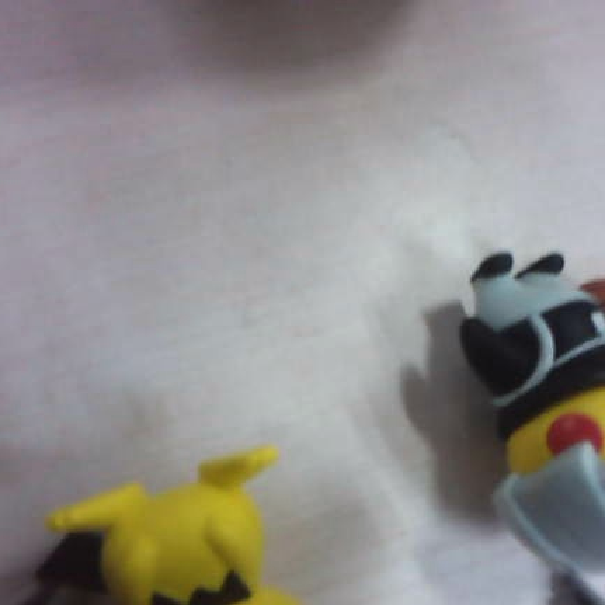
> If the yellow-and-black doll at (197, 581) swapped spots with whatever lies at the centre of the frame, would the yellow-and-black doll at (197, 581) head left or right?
right
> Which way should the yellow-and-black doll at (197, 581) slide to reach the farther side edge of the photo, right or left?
right
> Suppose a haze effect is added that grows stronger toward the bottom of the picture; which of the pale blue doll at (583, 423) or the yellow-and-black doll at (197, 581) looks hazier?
the yellow-and-black doll
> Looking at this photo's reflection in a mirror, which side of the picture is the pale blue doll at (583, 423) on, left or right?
left
